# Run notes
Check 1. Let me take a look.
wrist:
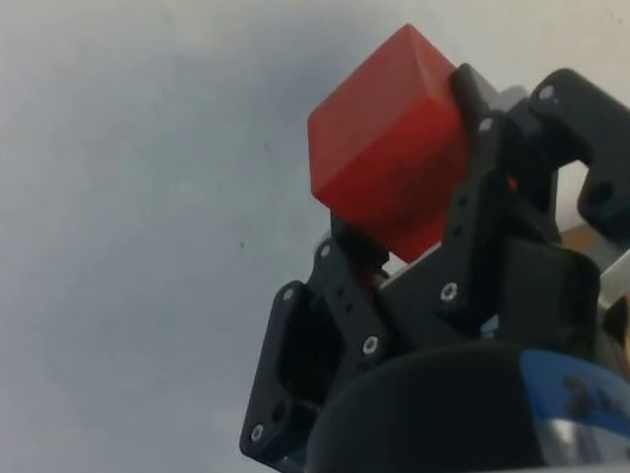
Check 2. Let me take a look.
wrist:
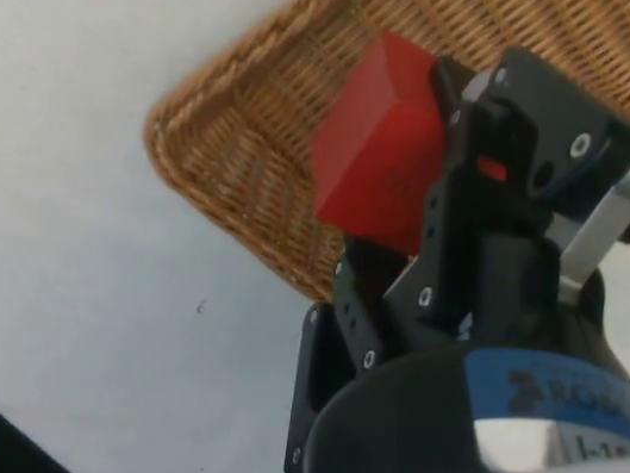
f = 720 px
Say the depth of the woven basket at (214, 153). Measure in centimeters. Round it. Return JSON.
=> {"estimate_cm": 38}
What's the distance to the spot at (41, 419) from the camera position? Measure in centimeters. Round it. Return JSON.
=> {"estimate_cm": 63}
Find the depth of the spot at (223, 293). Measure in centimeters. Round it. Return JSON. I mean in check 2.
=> {"estimate_cm": 51}
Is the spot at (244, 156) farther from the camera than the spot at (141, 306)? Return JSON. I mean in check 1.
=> {"estimate": false}
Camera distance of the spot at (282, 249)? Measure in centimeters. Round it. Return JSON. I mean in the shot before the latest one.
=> {"estimate_cm": 43}
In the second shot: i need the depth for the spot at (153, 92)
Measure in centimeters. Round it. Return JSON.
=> {"estimate_cm": 41}
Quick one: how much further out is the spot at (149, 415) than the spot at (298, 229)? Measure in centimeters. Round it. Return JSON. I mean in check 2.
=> {"estimate_cm": 20}
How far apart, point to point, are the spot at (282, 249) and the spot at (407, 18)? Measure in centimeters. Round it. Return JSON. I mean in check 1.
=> {"estimate_cm": 15}
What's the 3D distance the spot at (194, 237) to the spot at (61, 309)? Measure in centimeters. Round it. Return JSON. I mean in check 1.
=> {"estimate_cm": 10}
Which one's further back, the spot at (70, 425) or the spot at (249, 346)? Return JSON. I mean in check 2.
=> {"estimate": "spot at (70, 425)"}
